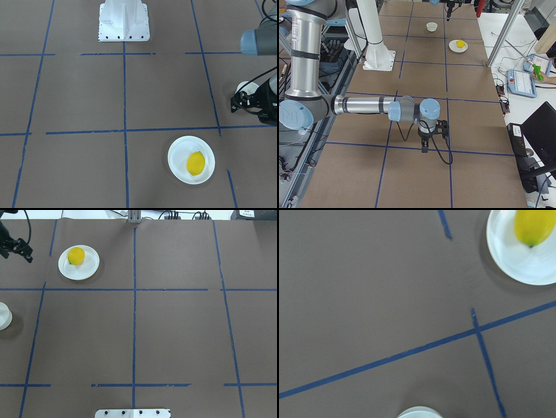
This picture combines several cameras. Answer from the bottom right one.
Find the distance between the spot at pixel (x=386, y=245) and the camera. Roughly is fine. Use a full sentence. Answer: The photo places the spot at pixel (x=386, y=245) at a depth of 359mm.
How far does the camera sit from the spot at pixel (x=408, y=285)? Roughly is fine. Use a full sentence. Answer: In this image, the depth of the spot at pixel (x=408, y=285) is roughly 359mm.
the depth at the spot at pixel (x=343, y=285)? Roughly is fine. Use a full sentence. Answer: The camera is separated from the spot at pixel (x=343, y=285) by 357mm.
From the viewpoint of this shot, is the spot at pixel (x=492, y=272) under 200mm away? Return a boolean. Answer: False
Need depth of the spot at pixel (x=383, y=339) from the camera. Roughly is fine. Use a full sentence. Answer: The depth at the spot at pixel (x=383, y=339) is 357mm.
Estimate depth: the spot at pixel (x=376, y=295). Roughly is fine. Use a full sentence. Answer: The distance between the lens and the spot at pixel (x=376, y=295) is 358mm.
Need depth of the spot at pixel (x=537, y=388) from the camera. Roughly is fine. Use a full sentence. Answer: By my estimate, the spot at pixel (x=537, y=388) is 360mm from the camera.
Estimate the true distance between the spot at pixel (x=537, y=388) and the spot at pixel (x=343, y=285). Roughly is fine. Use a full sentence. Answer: The segment joining the spot at pixel (x=537, y=388) and the spot at pixel (x=343, y=285) has a length of 392mm.
